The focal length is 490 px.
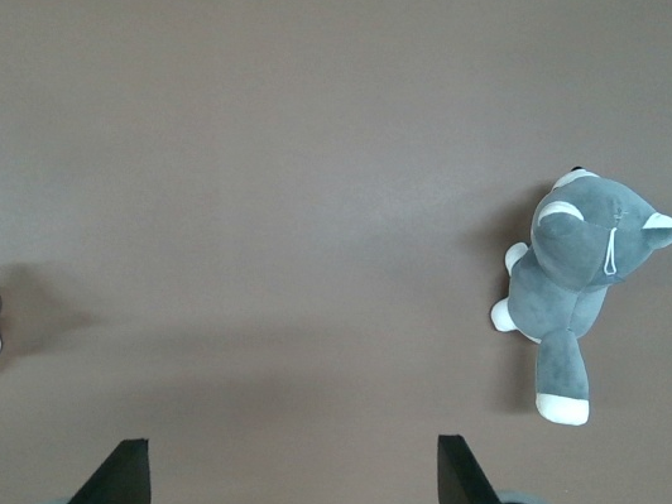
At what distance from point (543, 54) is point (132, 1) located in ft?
1.710

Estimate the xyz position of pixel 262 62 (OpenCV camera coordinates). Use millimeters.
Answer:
(-93, -237, 617)

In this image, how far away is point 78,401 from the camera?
61.4 cm

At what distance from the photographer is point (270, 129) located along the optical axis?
616 millimetres

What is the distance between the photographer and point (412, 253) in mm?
618

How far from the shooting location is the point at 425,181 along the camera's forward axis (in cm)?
61.8

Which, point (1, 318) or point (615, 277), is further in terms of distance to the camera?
point (1, 318)

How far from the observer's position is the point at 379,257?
0.618 meters

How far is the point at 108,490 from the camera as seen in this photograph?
0.117 m

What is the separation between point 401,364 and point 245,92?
394mm

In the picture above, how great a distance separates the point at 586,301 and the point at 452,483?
46.4cm

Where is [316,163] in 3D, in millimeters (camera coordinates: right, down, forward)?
(-25, -111, 617)

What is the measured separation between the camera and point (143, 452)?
0.142 metres

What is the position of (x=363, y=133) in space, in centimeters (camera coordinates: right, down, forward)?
(3.4, -14.8, 61.8)

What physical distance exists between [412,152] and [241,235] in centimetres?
23.8

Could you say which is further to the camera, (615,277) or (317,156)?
(317,156)

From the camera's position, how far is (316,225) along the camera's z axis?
61.7 cm

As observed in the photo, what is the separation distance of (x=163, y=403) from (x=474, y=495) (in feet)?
1.897

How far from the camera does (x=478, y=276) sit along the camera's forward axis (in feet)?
2.029

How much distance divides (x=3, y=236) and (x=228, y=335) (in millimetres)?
316
